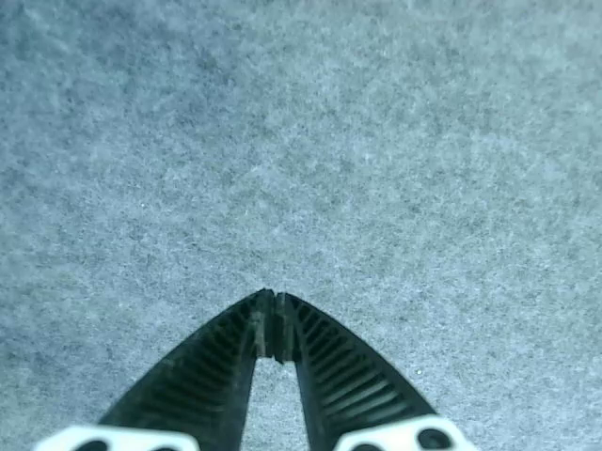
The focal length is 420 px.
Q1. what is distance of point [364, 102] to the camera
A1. about 17.3 centimeters

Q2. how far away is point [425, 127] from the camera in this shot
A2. about 17.8 centimeters

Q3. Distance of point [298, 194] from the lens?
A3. about 18.2 centimeters

